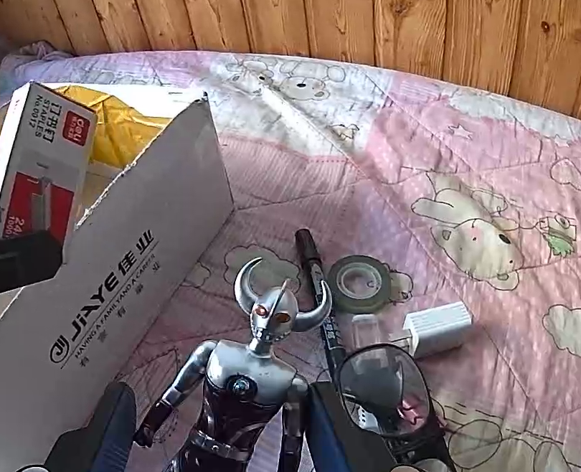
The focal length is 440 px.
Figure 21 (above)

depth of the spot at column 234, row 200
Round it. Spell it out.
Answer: Sixteen inches.
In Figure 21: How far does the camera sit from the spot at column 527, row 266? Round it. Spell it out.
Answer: Thirteen inches.
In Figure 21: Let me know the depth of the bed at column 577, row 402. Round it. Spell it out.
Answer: Ten inches.
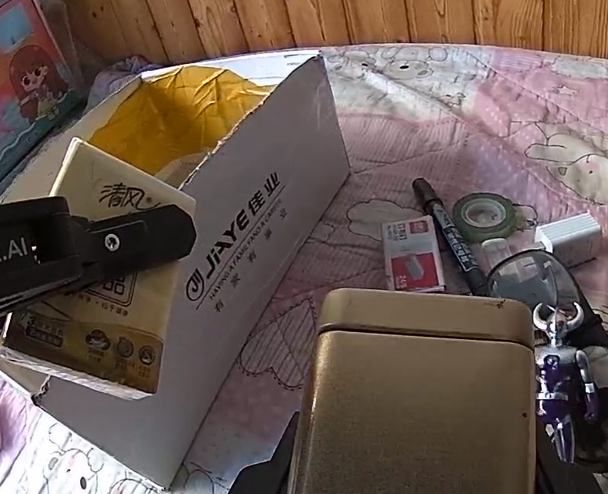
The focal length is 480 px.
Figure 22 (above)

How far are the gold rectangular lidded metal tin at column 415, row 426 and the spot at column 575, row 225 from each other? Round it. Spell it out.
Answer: Ten inches.
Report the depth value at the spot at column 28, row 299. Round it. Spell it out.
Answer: Four inches.
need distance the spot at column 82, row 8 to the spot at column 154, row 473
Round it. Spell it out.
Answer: Thirty-five inches.
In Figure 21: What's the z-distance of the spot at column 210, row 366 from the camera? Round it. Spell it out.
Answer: Four inches.
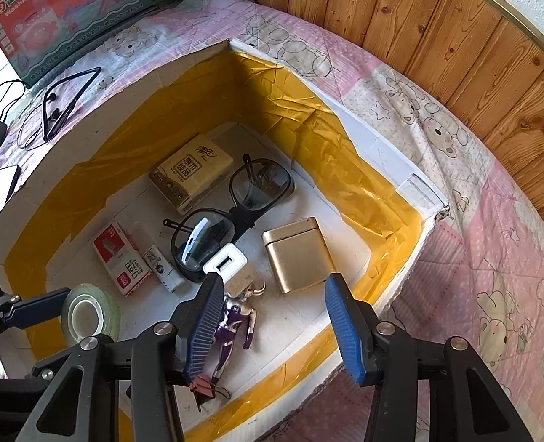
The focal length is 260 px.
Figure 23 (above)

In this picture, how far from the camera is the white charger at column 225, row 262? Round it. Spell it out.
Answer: Eight inches.
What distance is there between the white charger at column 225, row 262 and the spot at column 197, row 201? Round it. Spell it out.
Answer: Three inches.
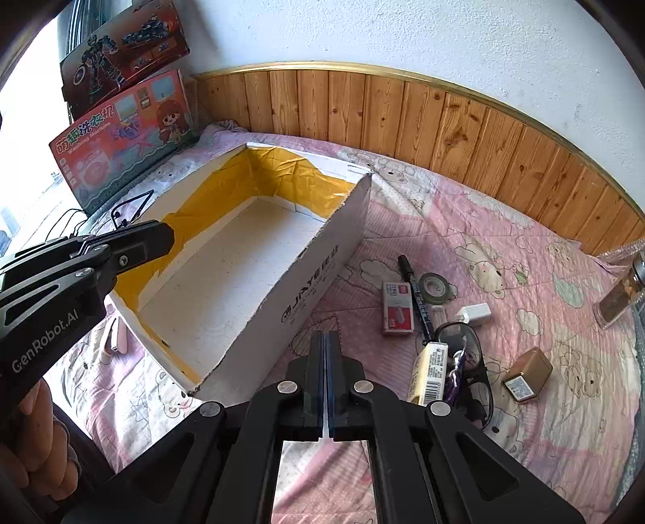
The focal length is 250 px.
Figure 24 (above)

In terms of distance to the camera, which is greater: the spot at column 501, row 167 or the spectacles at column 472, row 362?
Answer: The spot at column 501, row 167.
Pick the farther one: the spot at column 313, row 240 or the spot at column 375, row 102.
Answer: The spot at column 375, row 102.
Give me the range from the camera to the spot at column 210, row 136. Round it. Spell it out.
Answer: Twenty-five inches.
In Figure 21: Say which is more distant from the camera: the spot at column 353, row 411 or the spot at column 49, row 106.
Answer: The spot at column 353, row 411.
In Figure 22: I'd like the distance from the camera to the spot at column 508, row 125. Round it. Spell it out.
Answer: Sixteen inches.
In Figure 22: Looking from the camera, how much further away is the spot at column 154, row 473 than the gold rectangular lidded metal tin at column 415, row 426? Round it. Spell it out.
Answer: Seven inches.
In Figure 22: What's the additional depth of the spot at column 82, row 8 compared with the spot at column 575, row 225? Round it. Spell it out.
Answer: Twenty-one inches.
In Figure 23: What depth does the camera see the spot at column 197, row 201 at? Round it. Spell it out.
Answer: Ten inches.
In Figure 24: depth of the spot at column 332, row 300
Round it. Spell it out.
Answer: Twelve inches.
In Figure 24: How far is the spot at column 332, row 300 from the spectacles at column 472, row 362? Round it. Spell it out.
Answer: Seven inches.
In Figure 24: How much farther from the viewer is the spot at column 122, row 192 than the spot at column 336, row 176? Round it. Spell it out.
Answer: Seven inches.
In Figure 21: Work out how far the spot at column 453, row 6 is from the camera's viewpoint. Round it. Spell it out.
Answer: Eighteen inches.
